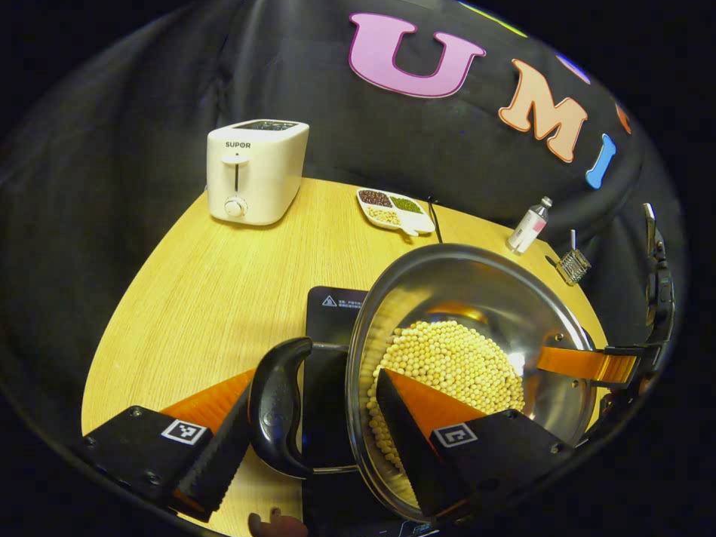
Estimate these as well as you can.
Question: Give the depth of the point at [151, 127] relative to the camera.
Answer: It's about 25.6 cm away.

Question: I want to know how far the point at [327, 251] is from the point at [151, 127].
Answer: Looks like 46.2 cm.

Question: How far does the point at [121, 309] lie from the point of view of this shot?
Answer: It's roughly 16.9 cm from the lens.

